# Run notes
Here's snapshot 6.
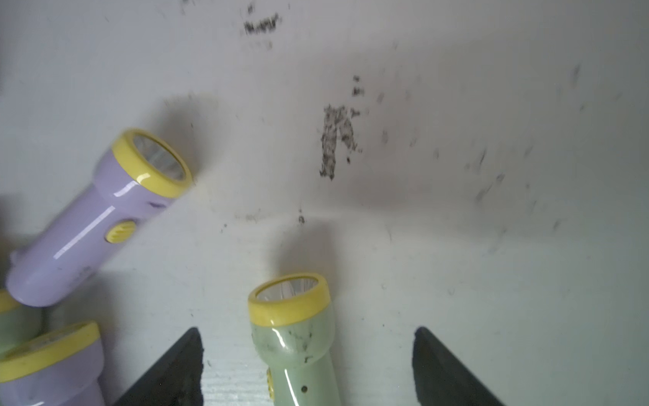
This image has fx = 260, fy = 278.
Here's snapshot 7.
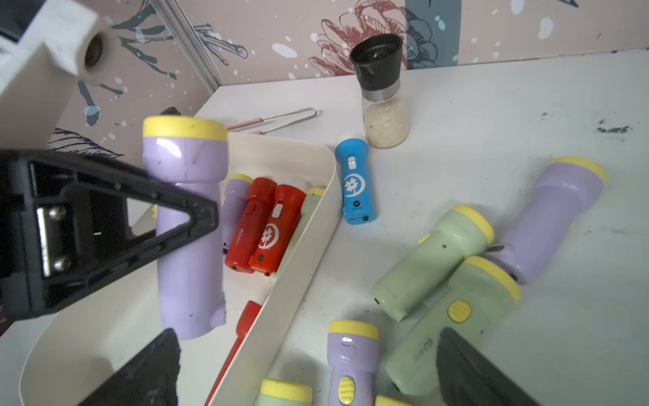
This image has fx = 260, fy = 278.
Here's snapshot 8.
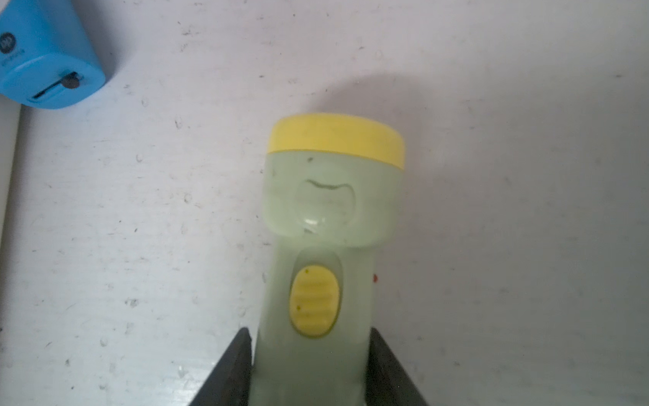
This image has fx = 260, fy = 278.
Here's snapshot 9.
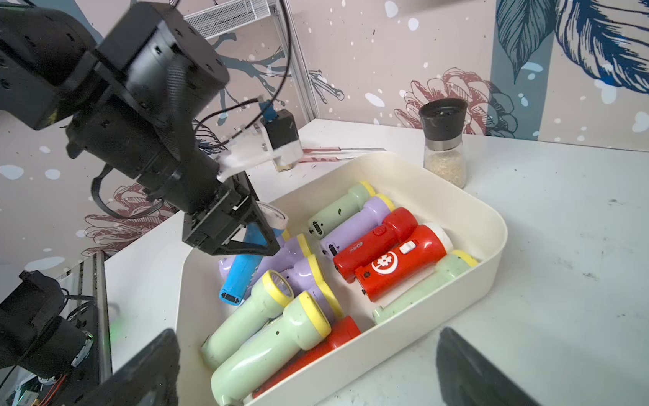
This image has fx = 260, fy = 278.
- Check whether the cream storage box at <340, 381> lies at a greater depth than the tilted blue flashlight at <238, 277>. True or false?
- false
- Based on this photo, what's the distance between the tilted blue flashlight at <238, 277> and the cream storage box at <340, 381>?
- about 0.150 m
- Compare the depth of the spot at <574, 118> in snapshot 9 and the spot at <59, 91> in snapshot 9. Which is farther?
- the spot at <574, 118> in snapshot 9
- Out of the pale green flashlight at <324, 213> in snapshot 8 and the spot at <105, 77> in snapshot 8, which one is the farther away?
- the spot at <105, 77> in snapshot 8
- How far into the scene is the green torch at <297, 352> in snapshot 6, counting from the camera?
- about 0.133 m
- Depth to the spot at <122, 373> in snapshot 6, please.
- about 0.173 m
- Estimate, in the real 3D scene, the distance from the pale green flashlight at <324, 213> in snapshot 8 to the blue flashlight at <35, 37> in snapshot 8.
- about 0.135 m
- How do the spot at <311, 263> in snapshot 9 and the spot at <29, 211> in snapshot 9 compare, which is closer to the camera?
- the spot at <311, 263> in snapshot 9
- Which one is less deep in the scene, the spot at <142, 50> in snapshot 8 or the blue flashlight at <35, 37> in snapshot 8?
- the blue flashlight at <35, 37> in snapshot 8
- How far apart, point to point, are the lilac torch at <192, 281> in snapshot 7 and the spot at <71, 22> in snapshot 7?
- about 0.135 m
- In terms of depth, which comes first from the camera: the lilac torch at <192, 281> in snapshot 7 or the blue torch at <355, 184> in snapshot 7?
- the lilac torch
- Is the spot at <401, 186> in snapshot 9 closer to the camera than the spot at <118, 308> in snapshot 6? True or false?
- false
